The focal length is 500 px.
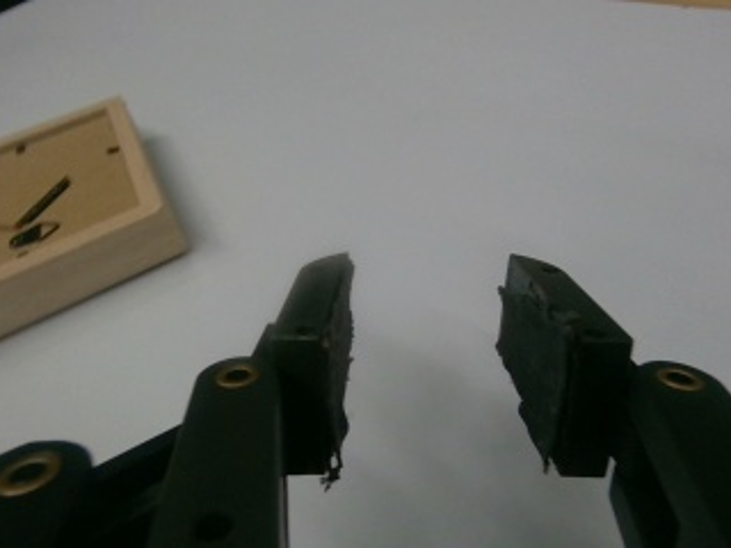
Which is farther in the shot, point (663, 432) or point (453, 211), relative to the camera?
point (453, 211)

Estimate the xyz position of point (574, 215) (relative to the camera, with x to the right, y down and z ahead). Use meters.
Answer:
(0.090, -0.025, 0.211)

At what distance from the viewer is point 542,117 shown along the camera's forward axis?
0.260 metres

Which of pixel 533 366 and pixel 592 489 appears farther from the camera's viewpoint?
pixel 592 489

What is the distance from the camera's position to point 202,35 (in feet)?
1.308

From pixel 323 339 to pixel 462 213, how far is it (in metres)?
0.160

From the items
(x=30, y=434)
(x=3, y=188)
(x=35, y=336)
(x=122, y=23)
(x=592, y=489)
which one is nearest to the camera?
(x=592, y=489)

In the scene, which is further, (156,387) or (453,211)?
(453,211)

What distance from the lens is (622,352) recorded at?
0.070 m

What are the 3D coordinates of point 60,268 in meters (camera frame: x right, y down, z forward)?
(-0.122, -0.002, 0.202)

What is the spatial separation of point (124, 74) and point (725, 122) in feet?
1.273

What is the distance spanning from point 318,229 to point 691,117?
19.3 cm

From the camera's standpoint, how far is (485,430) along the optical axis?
156mm

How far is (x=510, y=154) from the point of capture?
0.800 ft

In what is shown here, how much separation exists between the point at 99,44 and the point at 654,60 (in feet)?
1.373

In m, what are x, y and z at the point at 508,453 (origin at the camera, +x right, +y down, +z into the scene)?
(0.044, 0.055, 0.151)

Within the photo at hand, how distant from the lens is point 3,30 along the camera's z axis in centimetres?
47.5

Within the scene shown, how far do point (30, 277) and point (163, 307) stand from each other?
5.0 cm

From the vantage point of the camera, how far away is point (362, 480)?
15.2 cm

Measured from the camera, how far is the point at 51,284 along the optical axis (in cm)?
20.4

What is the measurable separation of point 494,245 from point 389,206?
5.3 centimetres

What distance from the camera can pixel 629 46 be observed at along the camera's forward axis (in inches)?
11.61

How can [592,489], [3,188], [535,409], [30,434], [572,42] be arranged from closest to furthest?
1. [535,409]
2. [592,489]
3. [30,434]
4. [3,188]
5. [572,42]
